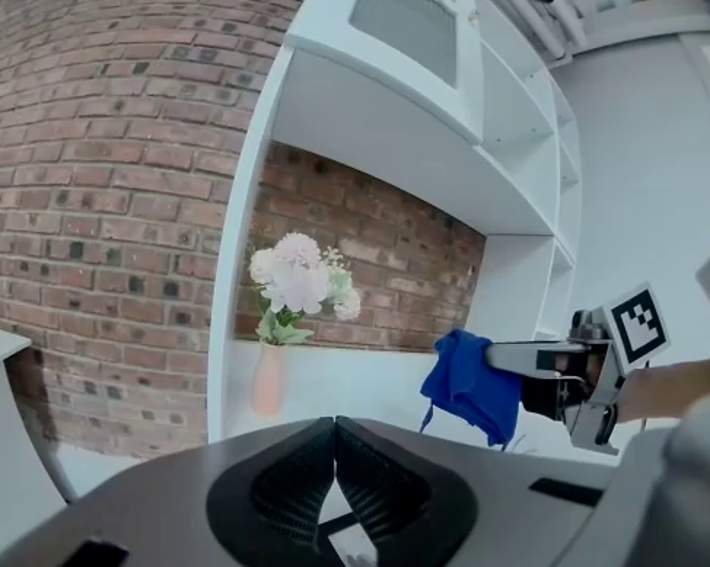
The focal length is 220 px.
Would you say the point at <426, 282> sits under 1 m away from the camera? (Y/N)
Y

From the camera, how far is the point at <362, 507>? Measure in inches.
2.7 in

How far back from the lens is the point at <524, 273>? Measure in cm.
56.4 cm

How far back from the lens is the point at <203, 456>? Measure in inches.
2.0 in

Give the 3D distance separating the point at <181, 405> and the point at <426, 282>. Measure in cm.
80.6 cm

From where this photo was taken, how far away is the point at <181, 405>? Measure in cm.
41.9 cm

